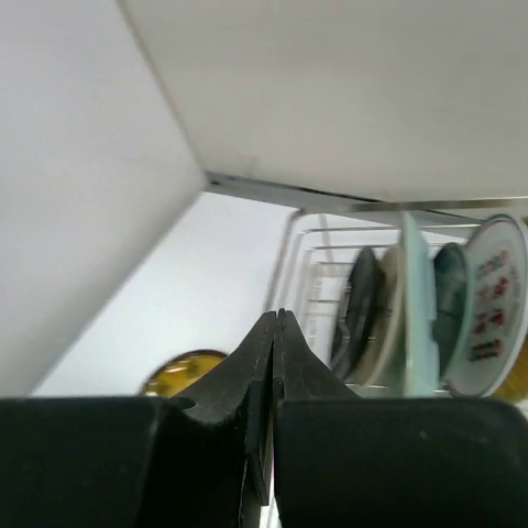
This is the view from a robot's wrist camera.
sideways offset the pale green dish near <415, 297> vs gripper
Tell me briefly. Just about 103 mm right.
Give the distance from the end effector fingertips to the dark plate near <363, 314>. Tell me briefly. 242 mm.
